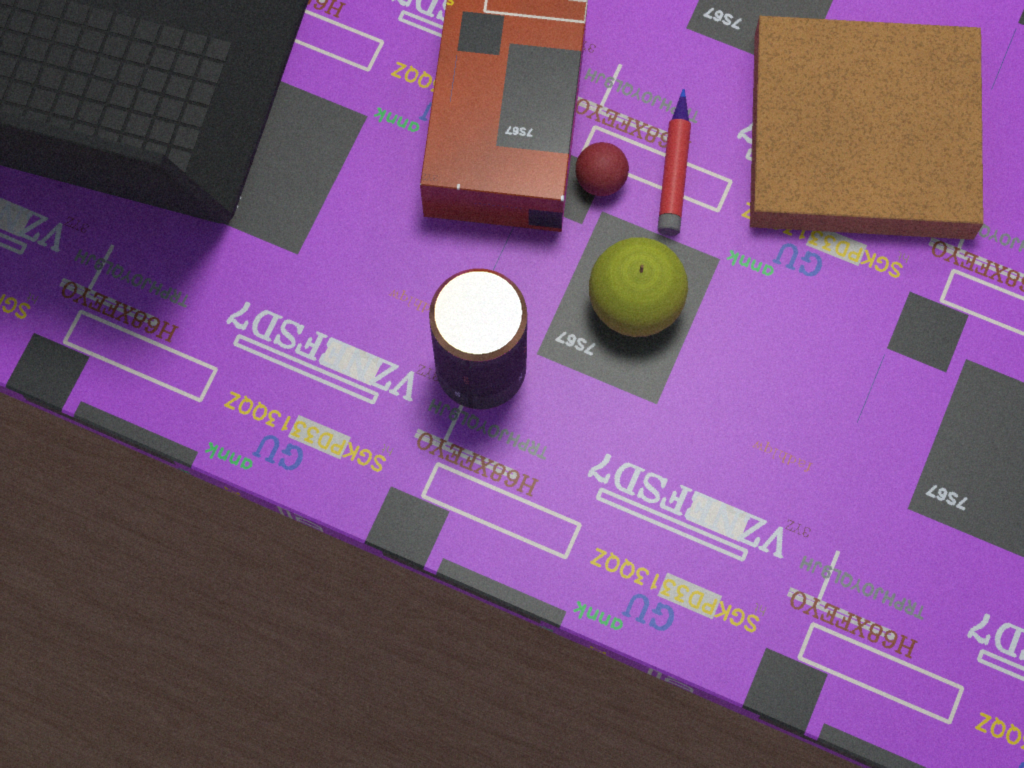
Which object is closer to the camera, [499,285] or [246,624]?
[499,285]

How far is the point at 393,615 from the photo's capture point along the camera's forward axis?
2.33 m

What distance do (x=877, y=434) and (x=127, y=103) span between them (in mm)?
610

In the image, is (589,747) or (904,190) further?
(589,747)

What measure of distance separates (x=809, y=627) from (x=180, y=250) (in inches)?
21.06

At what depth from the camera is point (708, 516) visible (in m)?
1.39

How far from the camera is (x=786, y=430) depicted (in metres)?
1.41

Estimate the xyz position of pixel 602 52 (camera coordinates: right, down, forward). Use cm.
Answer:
(6.9, -25.4, 150.0)

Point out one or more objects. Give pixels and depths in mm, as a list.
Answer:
- marker [675, 170]: 1453 mm
- box [867, 128]: 1445 mm

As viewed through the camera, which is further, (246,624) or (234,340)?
(246,624)

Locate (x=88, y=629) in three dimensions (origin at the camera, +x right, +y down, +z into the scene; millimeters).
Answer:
(-503, 292, 2323)

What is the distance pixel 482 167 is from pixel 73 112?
320 mm

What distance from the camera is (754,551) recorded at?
1.39m

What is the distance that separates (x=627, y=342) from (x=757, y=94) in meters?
0.21

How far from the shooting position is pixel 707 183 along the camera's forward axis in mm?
1468

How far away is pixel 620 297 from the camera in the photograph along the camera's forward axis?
54.24 inches

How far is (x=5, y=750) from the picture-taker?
7.483 ft

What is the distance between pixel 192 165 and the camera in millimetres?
1460
